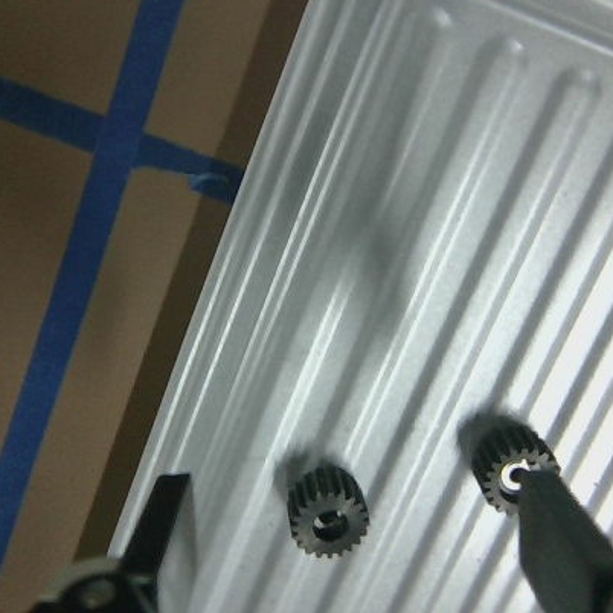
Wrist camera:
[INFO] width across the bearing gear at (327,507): 2 cm
